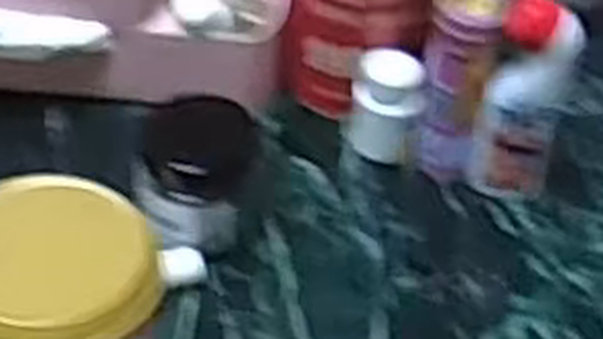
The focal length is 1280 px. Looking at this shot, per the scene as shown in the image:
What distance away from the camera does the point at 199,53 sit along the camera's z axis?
832 millimetres

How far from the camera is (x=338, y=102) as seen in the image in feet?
2.722

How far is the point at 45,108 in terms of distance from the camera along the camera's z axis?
831 mm

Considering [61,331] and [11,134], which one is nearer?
[61,331]

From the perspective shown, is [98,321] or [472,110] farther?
[472,110]

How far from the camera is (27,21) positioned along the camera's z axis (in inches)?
30.78

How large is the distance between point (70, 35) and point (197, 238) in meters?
0.161

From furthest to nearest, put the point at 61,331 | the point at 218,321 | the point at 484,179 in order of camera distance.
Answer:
the point at 484,179, the point at 218,321, the point at 61,331

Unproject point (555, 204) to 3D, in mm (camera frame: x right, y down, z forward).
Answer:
(154, 22, 799)

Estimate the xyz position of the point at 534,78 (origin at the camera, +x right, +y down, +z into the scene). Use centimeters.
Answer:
(13.0, -5.1, 73.9)

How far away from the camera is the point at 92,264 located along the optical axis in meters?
0.538

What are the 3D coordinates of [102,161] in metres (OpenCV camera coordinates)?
(-0.124, -0.005, 0.793)

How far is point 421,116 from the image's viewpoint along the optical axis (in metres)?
0.791

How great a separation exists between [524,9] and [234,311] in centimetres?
23.2

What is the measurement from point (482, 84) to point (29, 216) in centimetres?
31.5

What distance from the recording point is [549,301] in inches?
28.86

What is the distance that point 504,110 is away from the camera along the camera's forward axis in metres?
0.752

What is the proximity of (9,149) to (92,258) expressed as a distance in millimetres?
280

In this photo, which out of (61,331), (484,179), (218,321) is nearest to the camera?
(61,331)

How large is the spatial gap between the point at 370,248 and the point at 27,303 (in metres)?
0.278

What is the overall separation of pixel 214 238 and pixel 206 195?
2.5 centimetres

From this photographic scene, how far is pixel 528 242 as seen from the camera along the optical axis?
0.772 m

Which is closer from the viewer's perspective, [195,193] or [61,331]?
[61,331]
